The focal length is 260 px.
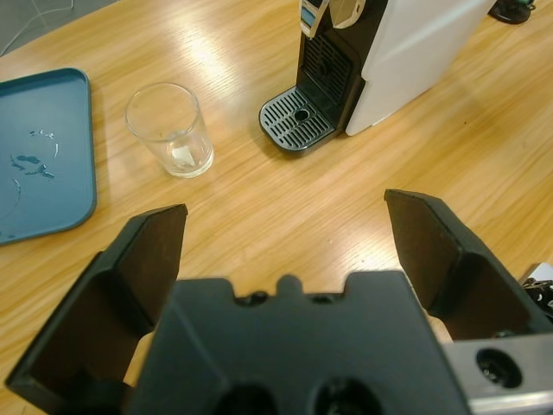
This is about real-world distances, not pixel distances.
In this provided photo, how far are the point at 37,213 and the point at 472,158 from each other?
1.840 feet

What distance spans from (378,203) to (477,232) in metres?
0.13

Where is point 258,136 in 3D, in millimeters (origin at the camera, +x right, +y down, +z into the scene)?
(-32, -119, 347)

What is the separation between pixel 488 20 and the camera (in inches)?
17.36

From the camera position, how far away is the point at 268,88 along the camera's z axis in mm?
370

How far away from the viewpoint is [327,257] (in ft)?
1.00

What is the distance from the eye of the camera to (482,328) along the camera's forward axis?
69 mm

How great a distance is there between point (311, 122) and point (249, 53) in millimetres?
165

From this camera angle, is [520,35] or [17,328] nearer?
[17,328]

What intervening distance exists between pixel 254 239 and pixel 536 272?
1.125 ft

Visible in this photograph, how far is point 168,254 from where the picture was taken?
0.10 metres

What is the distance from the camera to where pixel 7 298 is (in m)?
0.27

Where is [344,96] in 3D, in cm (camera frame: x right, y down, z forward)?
(6.8, -13.9, 27.9)

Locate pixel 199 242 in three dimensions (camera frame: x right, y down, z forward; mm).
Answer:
(-98, 22, 301)

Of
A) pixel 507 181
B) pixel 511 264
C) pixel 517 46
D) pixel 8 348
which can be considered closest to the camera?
pixel 8 348

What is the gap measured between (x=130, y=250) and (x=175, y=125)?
0.31 meters

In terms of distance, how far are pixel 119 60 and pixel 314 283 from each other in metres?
0.42

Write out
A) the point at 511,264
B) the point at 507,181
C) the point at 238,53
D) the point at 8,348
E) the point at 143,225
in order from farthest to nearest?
the point at 238,53
the point at 507,181
the point at 511,264
the point at 8,348
the point at 143,225

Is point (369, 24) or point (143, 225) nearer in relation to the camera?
point (143, 225)

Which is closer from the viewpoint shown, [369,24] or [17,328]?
[369,24]

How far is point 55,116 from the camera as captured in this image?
0.34 m

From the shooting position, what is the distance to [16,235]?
0.29 metres

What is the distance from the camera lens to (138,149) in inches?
13.04
